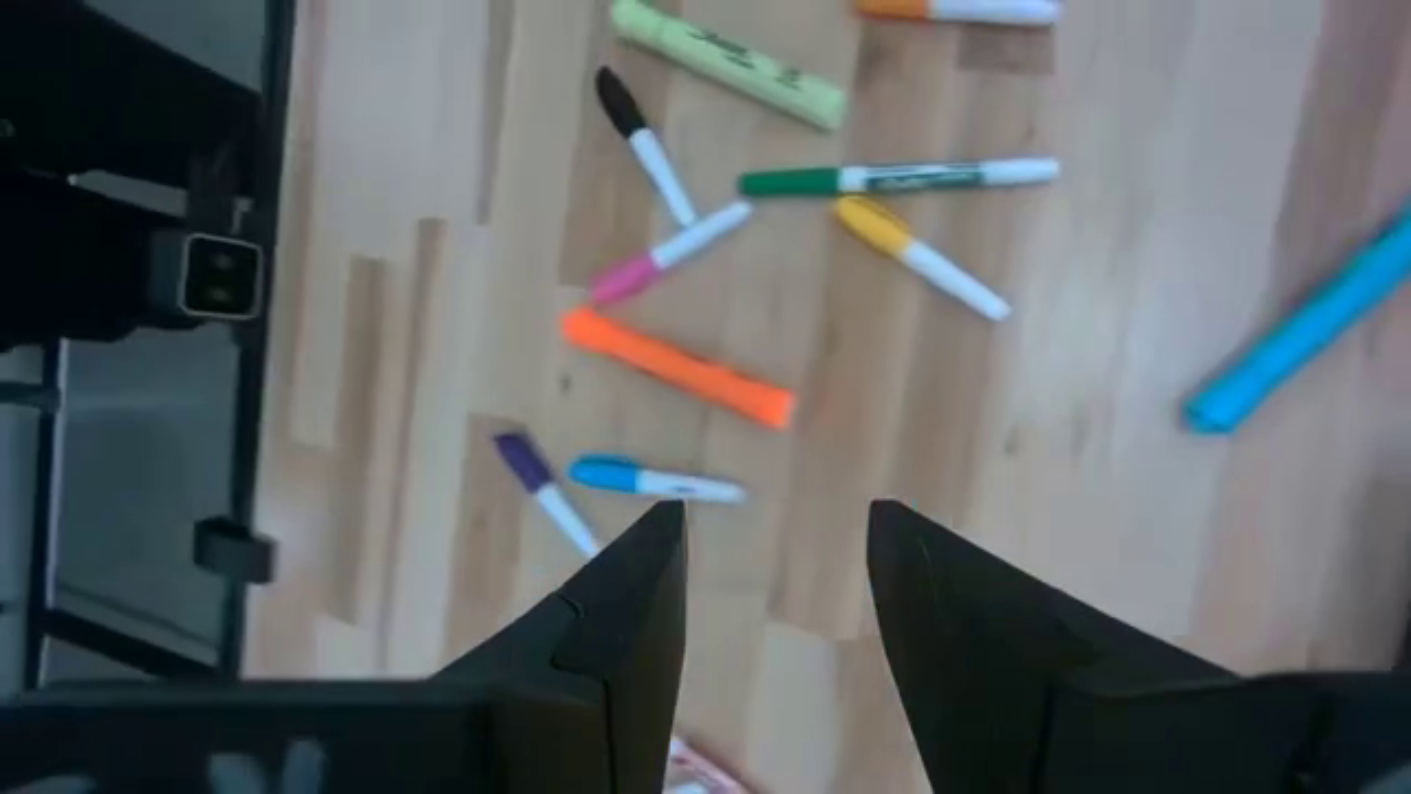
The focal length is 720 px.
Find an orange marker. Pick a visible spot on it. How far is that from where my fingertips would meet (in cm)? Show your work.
Where the fingertips would meet: pixel (777, 522), depth ~ 10.9 cm
Orange marker: pixel (761, 400), depth ~ 32.8 cm
Ahead = object depth - fingertip depth = 32.8 - 10.9 = 21.9 cm
Right of the fingertips ~ 1.4 cm
Down from the fingertips ~ -1.9 cm
Total distance = sqrt(ahead**2 + right**2 + down**2) = sqrt(21.9**2 + 1.4**2 + (-1.9)**2) = 22.0 cm
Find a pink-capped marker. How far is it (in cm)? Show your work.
Location: (640, 272)
Opposite edges: (594, 297), (751, 212)
Size in the image = sqrt((751 - 594)**2 + (297 - 212)**2) = 179 px
Real size ~ 8.7 cm
Distance from the camera = focal length * real size / size in the image = 720 * 8.7 / 179 = 35.0 cm
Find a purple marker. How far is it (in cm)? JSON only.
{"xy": [521, 455], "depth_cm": 36.9}
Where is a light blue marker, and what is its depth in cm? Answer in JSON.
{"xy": [1363, 285], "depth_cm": 26.0}
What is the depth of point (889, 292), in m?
0.322
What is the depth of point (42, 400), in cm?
165.9
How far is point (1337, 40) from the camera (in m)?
0.271
